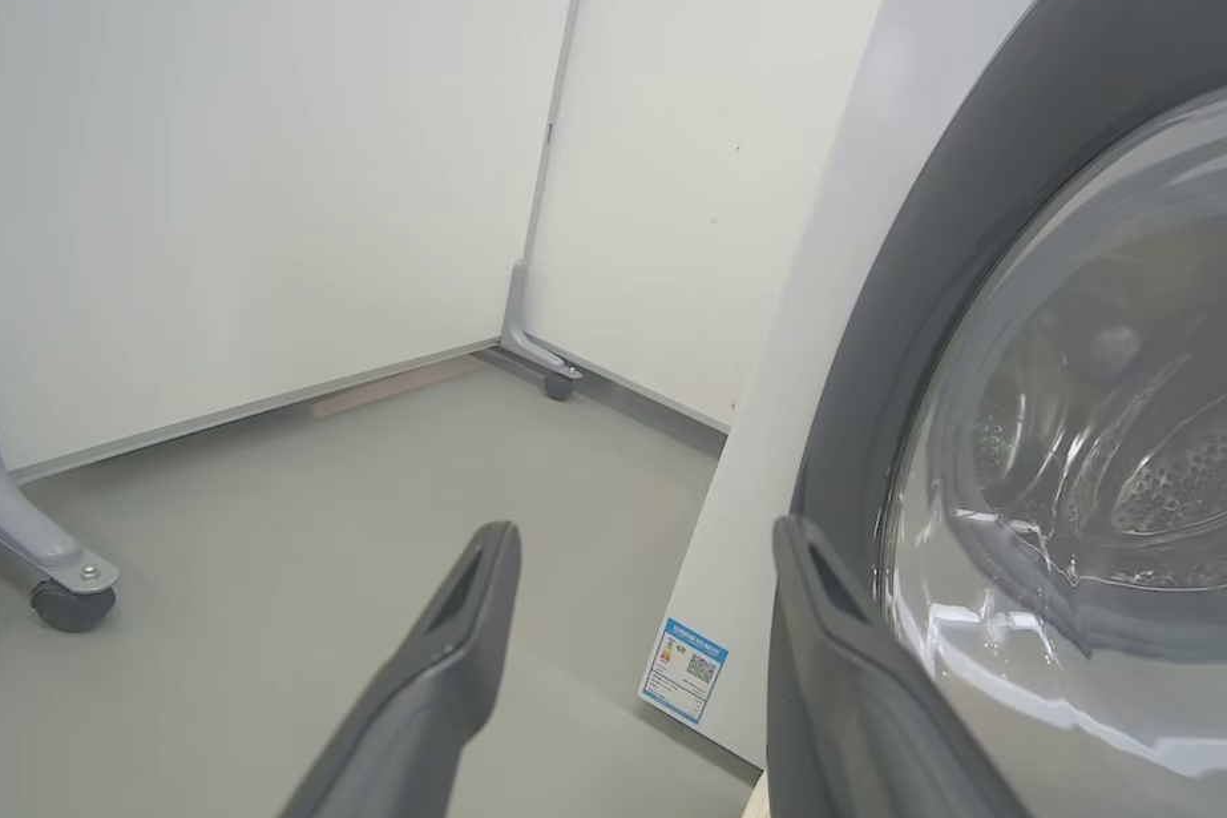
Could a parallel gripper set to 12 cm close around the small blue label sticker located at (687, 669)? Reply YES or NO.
YES
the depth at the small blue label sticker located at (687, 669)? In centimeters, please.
Looks like 60.2 cm.
